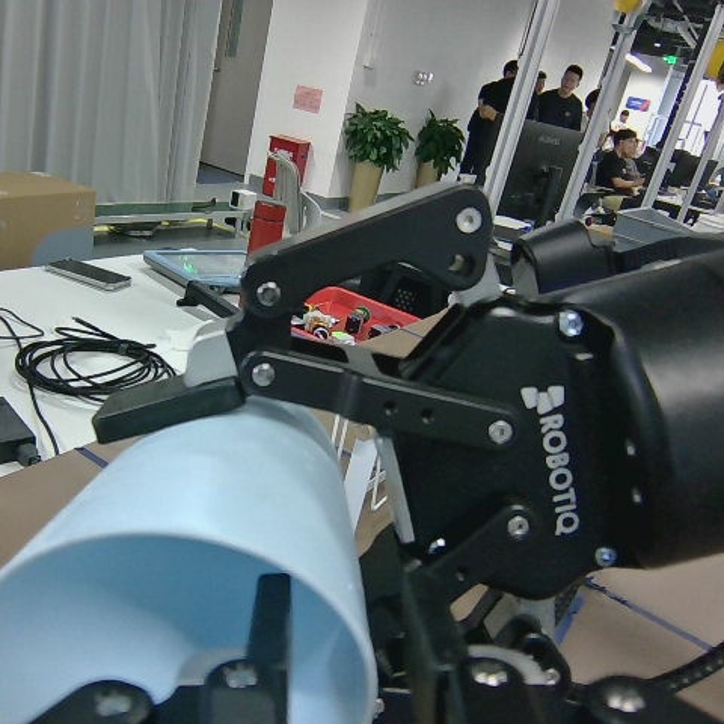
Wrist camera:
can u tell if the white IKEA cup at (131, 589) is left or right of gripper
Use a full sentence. In the photo, the white IKEA cup at (131, 589) is found to the left of the gripper.
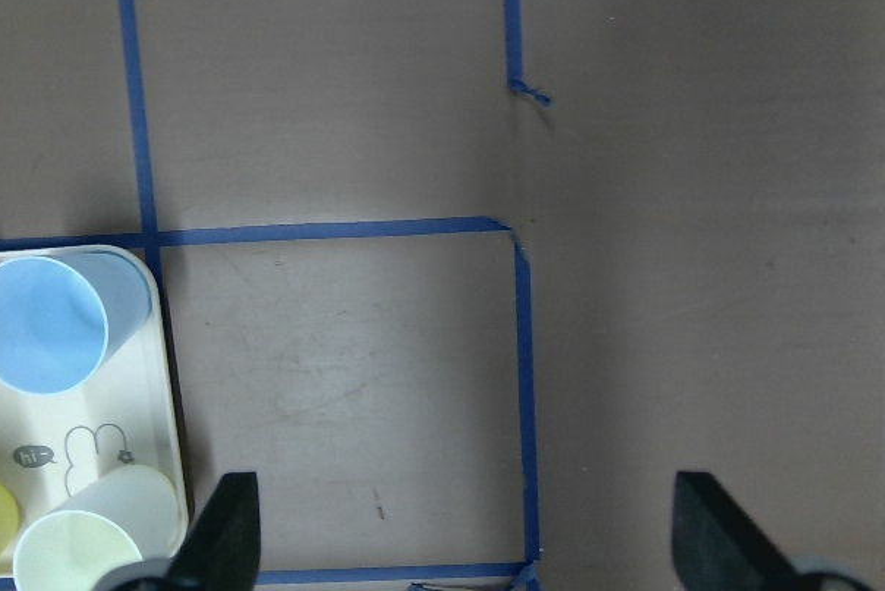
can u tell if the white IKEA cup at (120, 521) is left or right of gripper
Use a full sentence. In the photo, the white IKEA cup at (120, 521) is found to the left of the gripper.
